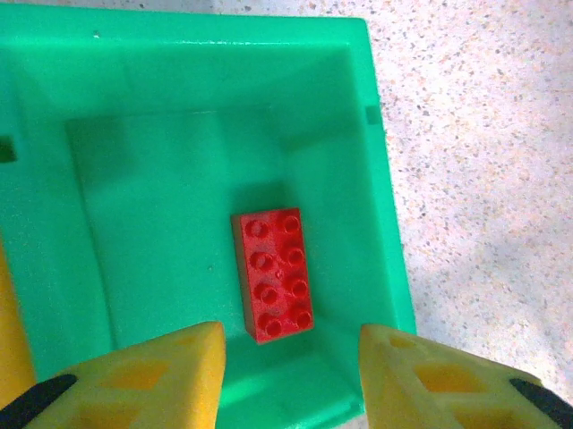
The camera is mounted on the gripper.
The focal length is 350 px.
1. Determine the left-right offset of the red brick from the fingertips. (Unit: metres)
0.009 m to the left
2. If the gripper moves 0.2 m in the direction it points, is it still short of the red brick, or not?
no
